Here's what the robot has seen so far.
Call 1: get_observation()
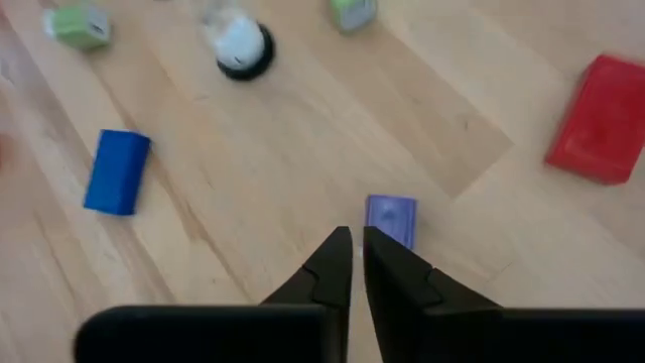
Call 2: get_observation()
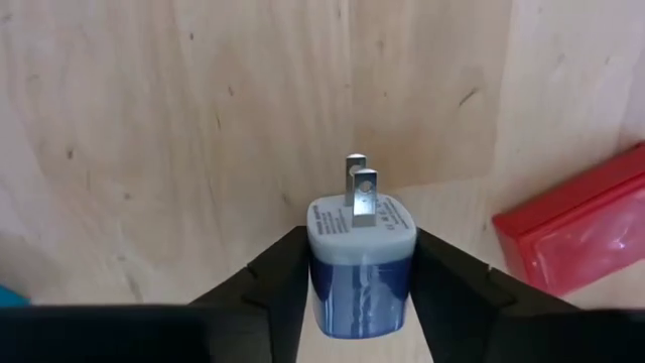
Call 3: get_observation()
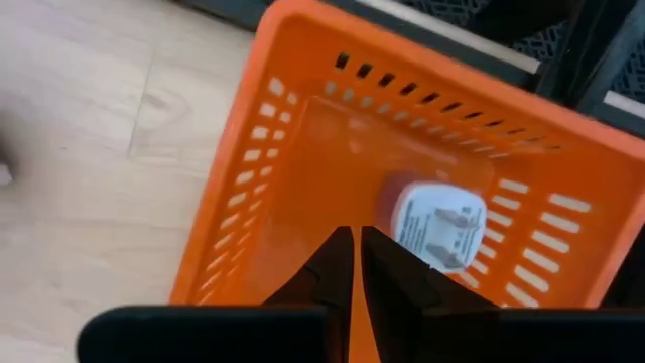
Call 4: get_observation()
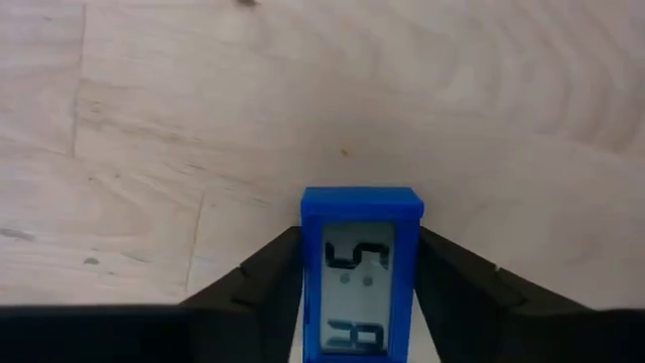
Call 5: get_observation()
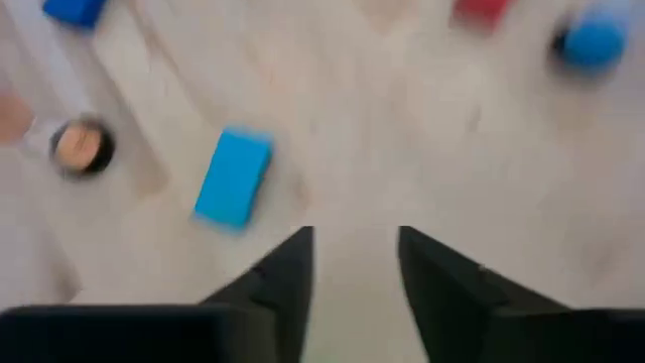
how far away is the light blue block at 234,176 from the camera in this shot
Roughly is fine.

0.22 meters

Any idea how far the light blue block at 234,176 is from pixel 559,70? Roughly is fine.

0.24 meters

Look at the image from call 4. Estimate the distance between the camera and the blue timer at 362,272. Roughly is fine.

0.10 meters

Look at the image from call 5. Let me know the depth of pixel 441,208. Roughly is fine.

0.22 meters

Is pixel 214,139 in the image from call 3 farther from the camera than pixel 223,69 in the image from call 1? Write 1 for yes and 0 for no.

0

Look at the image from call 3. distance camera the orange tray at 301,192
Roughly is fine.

0.14 meters

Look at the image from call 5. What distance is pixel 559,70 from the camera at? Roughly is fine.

0.23 meters

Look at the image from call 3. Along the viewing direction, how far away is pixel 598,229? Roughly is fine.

0.09 meters

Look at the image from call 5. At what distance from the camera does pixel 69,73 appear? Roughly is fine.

0.26 meters

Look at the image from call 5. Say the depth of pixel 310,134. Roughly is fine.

0.23 meters

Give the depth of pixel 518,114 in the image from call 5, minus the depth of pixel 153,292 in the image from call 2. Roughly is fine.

0.11 meters

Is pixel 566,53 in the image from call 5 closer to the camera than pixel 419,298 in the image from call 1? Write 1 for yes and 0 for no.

0

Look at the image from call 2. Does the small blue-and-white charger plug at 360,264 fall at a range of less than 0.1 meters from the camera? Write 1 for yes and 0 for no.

1

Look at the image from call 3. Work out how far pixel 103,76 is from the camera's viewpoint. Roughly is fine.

0.13 meters

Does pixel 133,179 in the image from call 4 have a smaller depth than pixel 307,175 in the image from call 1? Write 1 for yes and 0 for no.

1

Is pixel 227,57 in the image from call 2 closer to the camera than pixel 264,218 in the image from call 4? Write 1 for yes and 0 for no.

1

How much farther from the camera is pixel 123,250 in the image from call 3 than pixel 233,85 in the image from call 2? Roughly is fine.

0.05 meters

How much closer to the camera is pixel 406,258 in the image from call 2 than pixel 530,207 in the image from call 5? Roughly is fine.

0.12 meters

